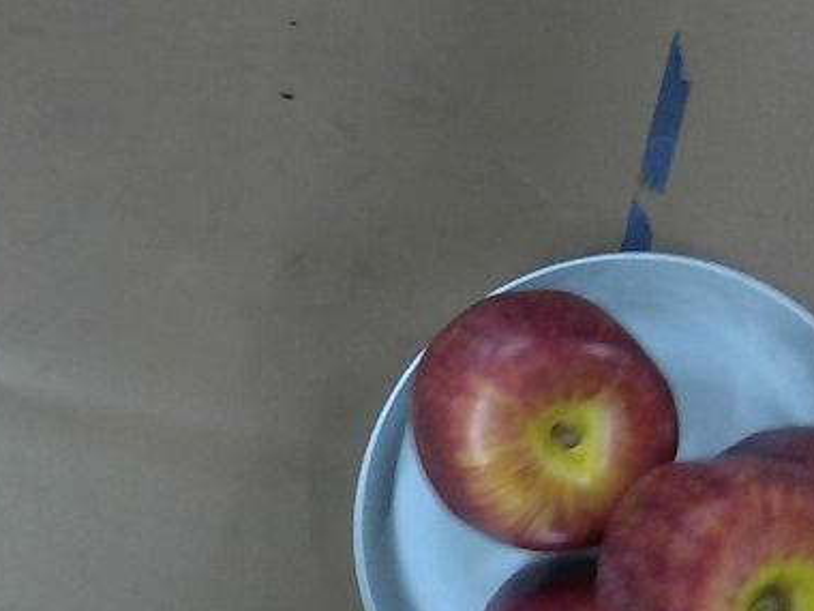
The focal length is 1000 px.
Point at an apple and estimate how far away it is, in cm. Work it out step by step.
Position in the image: (543, 408)
Edges: (450, 509), (619, 324)
Span in pixels = √((619 − 450)² + (509 − 324)²) = 251 px
Actual span ≈ 7.1 cm
Distance = focal length × actual span ÷ span in pixels = 1000 × 7.1 ÷ 251 = 28.3 cm
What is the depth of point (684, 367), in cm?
34.1
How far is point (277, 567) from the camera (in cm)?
34.6
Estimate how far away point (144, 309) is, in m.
0.337
